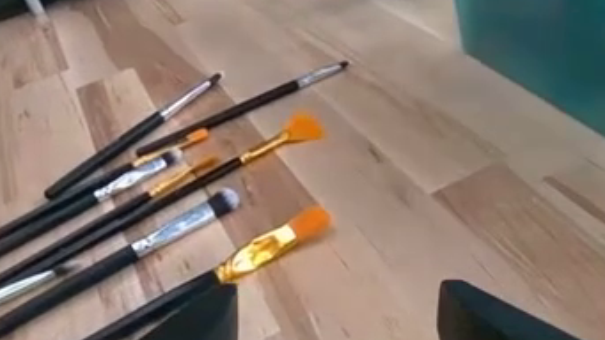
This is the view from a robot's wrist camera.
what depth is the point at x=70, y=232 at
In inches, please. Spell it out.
Eleven inches
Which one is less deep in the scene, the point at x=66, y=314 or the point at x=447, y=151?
The point at x=66, y=314
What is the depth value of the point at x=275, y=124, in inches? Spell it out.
Thirteen inches
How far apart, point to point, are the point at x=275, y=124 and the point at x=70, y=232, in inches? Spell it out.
Five inches
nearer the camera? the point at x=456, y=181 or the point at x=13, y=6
The point at x=456, y=181
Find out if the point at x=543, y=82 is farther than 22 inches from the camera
No
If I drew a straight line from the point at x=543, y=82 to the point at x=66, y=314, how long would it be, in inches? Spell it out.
Ten inches
